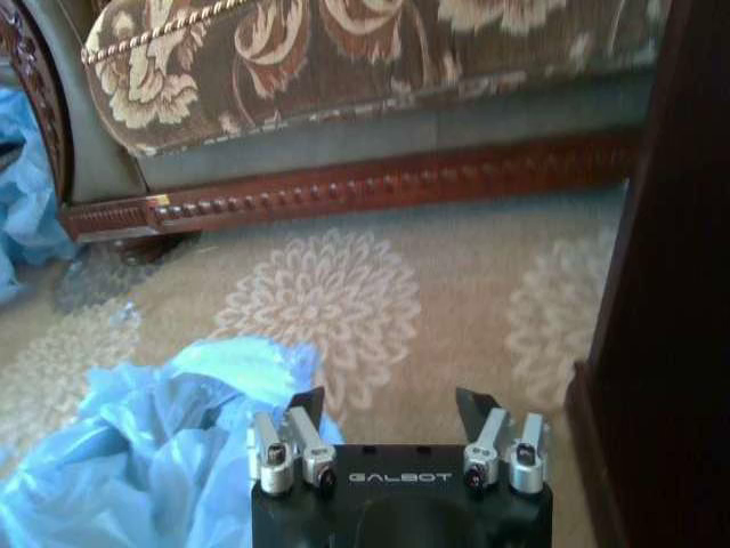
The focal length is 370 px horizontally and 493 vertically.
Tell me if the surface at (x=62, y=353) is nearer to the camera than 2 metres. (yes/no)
Yes
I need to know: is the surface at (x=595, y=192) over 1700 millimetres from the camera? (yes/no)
No
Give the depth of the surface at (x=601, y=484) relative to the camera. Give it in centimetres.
I'd estimate 42.1 centimetres.
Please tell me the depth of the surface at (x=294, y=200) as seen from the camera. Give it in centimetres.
Close to 81.7 centimetres.
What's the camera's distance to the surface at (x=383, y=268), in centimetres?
Estimated at 81.5 centimetres.
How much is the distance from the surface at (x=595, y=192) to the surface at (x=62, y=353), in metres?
Looks like 1.229 metres.
